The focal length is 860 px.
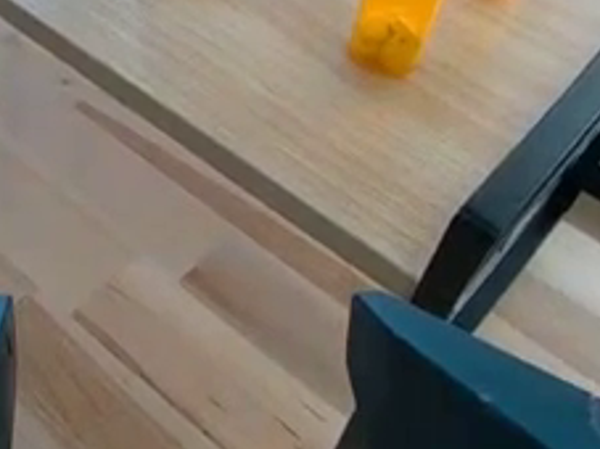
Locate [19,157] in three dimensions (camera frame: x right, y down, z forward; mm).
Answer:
(-142, -34, 417)

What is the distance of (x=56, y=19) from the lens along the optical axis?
0.273 meters

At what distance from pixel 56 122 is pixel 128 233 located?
8.1 centimetres

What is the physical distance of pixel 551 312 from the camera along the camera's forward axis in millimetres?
424

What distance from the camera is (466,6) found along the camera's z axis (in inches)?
12.19

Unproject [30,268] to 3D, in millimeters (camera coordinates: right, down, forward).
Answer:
(-124, 20, 381)

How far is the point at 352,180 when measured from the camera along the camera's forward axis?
0.835ft

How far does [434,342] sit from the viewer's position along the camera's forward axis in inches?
3.76

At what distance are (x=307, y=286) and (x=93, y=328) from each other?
10.1cm

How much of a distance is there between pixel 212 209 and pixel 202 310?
5.7cm

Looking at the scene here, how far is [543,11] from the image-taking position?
12.36 inches

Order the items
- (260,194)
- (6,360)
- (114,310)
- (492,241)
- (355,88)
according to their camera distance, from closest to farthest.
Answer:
(6,360) → (492,241) → (260,194) → (355,88) → (114,310)

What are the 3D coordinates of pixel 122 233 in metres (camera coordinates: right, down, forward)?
(-0.085, 0.004, 0.402)

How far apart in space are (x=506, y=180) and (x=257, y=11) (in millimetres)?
114

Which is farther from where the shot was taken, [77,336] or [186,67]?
[77,336]

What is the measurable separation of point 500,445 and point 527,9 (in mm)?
259

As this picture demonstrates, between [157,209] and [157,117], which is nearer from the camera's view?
[157,117]

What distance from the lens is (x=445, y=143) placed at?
269 millimetres

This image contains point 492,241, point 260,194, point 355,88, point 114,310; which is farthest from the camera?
point 114,310

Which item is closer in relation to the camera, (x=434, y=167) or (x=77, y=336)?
(x=434, y=167)

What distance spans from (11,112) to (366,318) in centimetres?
37.2

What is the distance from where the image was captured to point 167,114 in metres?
0.260

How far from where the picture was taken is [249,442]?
35.6 centimetres
